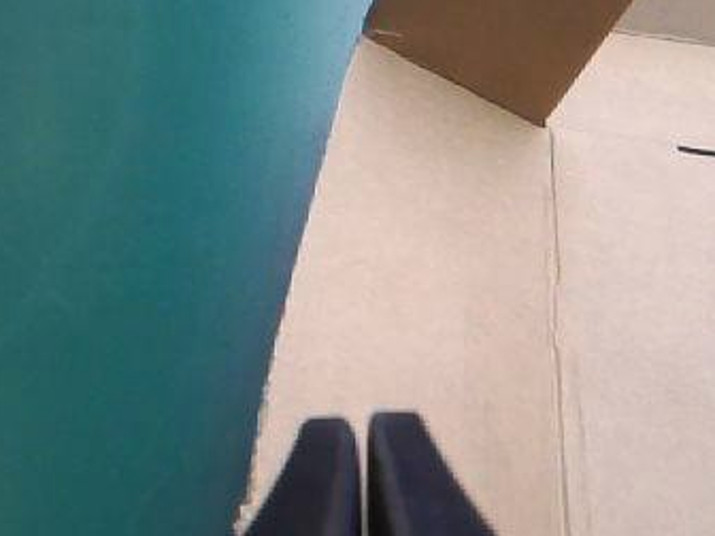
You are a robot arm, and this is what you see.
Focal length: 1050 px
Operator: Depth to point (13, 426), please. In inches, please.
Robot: The camera is 13.5in from point (13, 426).
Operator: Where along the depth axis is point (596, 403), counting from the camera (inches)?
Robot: 12.2in or so.
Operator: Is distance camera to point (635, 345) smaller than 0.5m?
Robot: Yes
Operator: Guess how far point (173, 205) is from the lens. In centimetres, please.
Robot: That's 42.8cm.
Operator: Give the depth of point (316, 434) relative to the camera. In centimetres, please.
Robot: Maybe 11.1cm.
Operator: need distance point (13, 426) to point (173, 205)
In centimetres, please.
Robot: It comes to 12.0cm.
